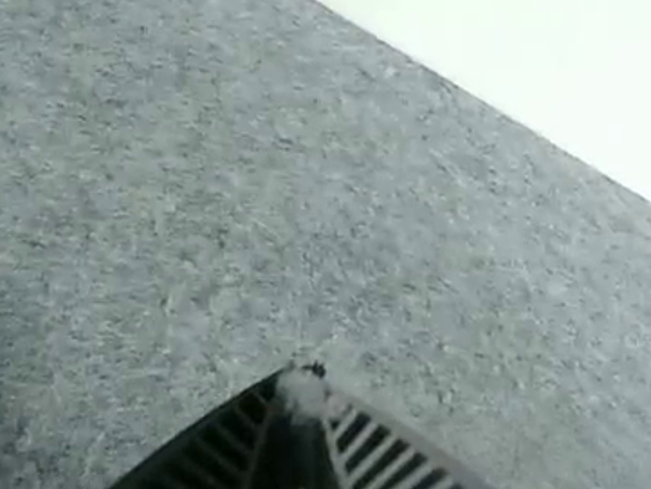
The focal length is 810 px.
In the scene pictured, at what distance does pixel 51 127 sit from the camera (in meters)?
0.304

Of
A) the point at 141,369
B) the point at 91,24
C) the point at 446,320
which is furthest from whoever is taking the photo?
the point at 91,24

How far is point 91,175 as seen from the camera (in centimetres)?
29.5

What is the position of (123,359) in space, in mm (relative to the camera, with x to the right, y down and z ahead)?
(-61, 35, 247)

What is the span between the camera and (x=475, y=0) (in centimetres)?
42.6

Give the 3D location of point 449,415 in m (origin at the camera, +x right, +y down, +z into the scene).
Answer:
(0.044, 0.061, 0.285)

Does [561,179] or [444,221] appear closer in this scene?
[444,221]

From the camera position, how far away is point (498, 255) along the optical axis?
1.187ft

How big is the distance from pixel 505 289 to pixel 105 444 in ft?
0.617

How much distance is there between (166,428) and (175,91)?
16.2 centimetres

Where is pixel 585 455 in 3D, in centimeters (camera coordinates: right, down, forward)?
(9.7, 7.9, 29.9)

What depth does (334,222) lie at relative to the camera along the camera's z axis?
33.1cm

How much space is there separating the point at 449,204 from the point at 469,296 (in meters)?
0.056

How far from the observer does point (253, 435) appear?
0.116m

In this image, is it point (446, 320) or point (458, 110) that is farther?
point (458, 110)

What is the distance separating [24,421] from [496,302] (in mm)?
195

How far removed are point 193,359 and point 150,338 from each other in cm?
1.5

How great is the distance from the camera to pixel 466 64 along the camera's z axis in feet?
1.466

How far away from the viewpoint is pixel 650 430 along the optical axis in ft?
1.065

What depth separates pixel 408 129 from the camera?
1.316 ft

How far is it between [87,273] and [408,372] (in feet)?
0.380

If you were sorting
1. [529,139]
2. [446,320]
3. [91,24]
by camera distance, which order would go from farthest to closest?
[529,139] > [91,24] > [446,320]

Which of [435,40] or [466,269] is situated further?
[435,40]
